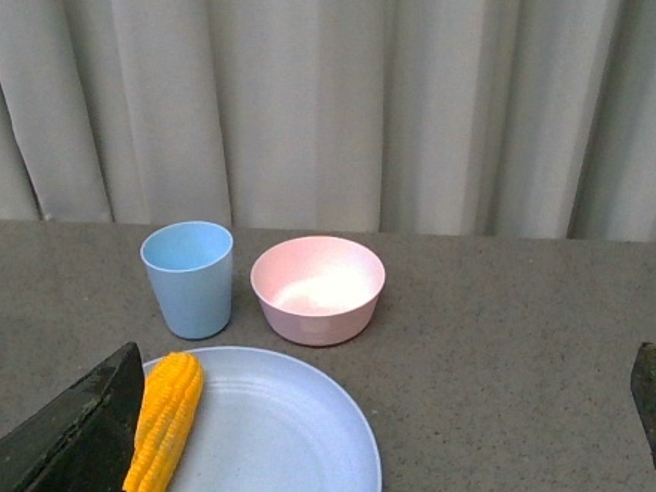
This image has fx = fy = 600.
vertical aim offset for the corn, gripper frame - 23.6 centimeters down
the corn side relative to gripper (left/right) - left
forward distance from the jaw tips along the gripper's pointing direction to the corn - 23.0 centimeters
